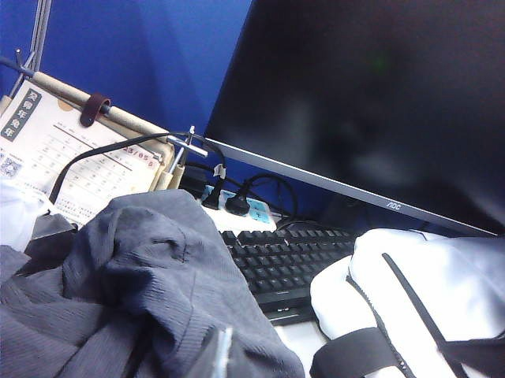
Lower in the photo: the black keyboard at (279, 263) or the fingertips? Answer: The fingertips.
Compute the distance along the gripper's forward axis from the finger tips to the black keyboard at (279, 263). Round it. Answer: ~30cm.
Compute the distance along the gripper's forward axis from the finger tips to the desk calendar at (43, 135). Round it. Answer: ~30cm.
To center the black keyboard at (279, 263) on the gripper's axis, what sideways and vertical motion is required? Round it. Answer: 3cm to the right and 23cm down.
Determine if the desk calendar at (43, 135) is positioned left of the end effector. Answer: Yes.
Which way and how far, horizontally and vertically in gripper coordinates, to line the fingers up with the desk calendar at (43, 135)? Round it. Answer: 23cm to the left and 6cm down.
